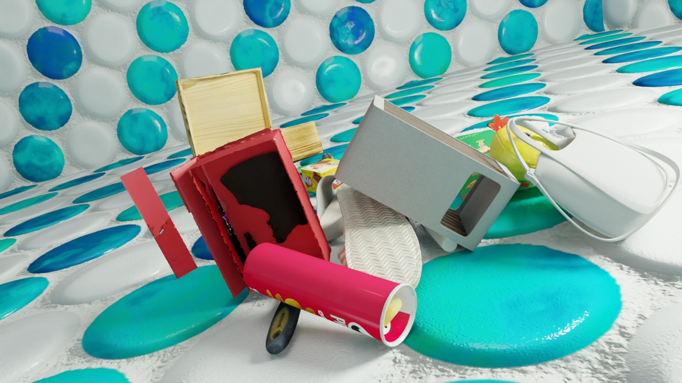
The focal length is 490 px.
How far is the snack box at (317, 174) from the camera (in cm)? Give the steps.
Edges: (301, 175), (339, 160)
Actual size across the line of sight ≈ 9.9 cm
Size in pixels = √((339 − 301)² + (175 − 160)²) = 41 px
Distance from the camera = focal length × actual size / size in pixels = 490 × 9.9 / 41 = 118.3 cm
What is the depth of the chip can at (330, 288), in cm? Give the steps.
Edges: (244, 264), (414, 321)
Actual size across the line of sight ≈ 21.7 cm
Size in pixels = √((414 − 244)² + (321 − 264)²) = 179 px
Distance from the camera = focal length × actual size / size in pixels = 490 × 21.7 / 179 = 59.4 cm
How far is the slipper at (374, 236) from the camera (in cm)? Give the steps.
Edges: (341, 185), (415, 287)
Actual size across the line of sight ≈ 18.6 cm
Size in pixels = √((415 − 341)² + (287 − 185)²) = 126 px
Distance from the camera = focal length × actual size / size in pixels = 490 × 18.6 / 126 = 72.3 cm
